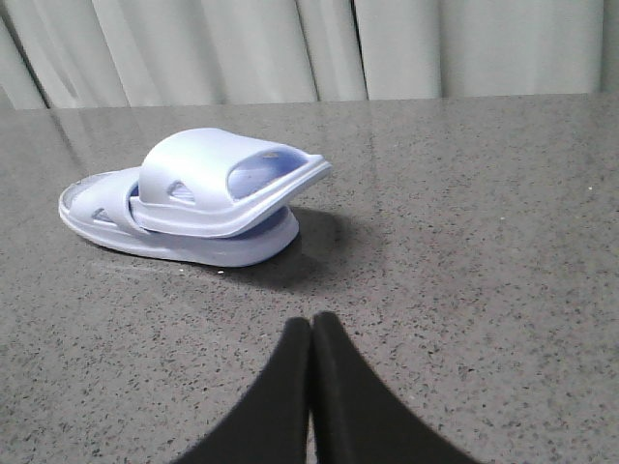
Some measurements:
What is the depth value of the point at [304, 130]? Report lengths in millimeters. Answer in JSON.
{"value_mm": 584}

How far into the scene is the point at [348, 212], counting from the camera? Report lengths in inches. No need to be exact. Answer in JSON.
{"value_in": 16}

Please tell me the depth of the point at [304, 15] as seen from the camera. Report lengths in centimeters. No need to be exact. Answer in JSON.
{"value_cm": 61}

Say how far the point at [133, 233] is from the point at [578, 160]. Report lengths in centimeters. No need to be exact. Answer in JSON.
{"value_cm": 37}

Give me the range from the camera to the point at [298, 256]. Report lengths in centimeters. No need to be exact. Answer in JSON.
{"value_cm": 36}

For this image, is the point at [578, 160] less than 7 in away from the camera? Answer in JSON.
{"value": false}

